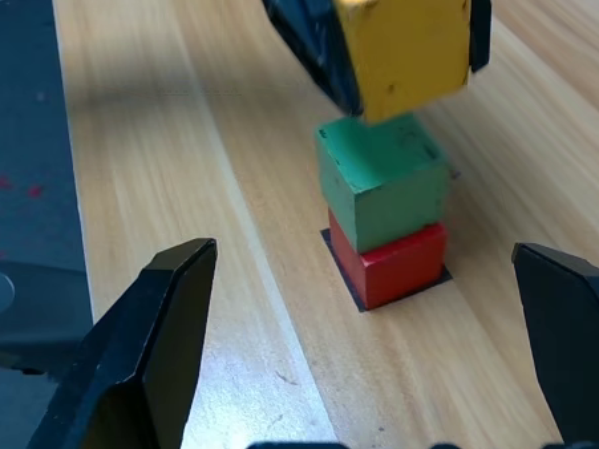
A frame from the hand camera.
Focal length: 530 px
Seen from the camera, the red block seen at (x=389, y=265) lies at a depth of 8.8 inches.
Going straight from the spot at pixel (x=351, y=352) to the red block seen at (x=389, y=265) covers 1.8 inches.
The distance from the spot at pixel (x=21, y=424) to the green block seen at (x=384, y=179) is 42.4 inches.
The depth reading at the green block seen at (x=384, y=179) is 7.5 inches.
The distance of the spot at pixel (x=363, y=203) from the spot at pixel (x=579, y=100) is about 7.7 inches.
